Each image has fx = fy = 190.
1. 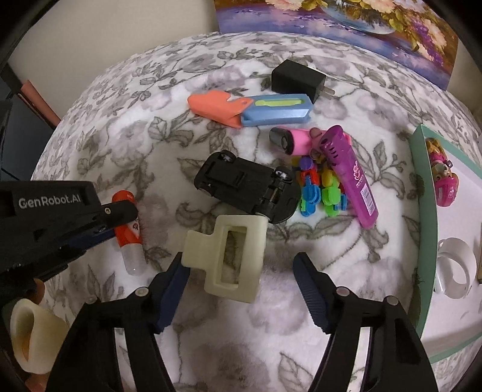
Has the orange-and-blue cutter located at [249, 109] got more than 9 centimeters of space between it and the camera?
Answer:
Yes.
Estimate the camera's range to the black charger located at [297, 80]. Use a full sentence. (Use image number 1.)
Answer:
From where the picture was taken, the black charger located at [297, 80] is about 14.9 centimeters away.
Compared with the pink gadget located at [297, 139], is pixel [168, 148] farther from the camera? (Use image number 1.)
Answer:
Yes.
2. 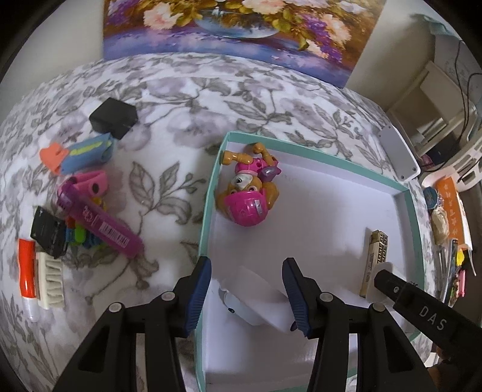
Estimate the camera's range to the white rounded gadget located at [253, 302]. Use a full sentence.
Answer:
The range from the camera to the white rounded gadget located at [253, 302] is 9.6 centimeters.
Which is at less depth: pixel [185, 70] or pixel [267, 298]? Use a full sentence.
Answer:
Out of pixel [185, 70] and pixel [267, 298], closest to the camera is pixel [267, 298].
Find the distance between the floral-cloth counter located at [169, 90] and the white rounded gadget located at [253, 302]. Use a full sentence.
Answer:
The estimated distance from the white rounded gadget located at [253, 302] to the floral-cloth counter located at [169, 90] is 27.0 centimeters.
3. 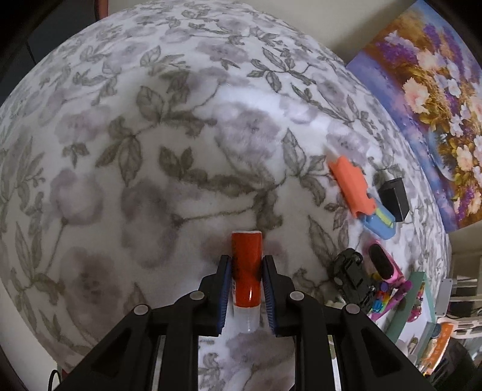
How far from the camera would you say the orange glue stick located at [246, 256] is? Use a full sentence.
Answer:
The estimated depth of the orange glue stick located at [246, 256] from the camera is 11.2 centimeters.
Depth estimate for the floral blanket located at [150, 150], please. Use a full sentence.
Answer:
From the lens, the floral blanket located at [150, 150] is about 12.9 centimeters away.
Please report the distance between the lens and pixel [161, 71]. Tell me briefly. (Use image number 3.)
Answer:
Pixel [161, 71] appears at a camera distance of 14.1 centimeters.
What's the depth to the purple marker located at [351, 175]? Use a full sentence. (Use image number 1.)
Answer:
The z-distance from the camera to the purple marker located at [351, 175] is 9.4 centimeters.
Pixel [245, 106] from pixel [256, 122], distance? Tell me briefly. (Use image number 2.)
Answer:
The distance from pixel [245, 106] to pixel [256, 122] is 3.6 centimeters.
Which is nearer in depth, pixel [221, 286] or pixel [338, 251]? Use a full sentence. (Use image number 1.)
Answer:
For pixel [221, 286] versus pixel [338, 251], closer to the camera is pixel [221, 286].
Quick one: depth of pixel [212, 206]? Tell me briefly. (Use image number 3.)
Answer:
The depth of pixel [212, 206] is 13.7 centimeters.
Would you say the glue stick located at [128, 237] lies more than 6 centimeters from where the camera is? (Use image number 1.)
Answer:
Yes.
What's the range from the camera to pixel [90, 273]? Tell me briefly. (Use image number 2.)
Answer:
From the lens, pixel [90, 273] is about 11.6 centimeters away.
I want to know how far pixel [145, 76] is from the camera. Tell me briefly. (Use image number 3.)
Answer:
The picture puts pixel [145, 76] at a depth of 13.6 centimeters.
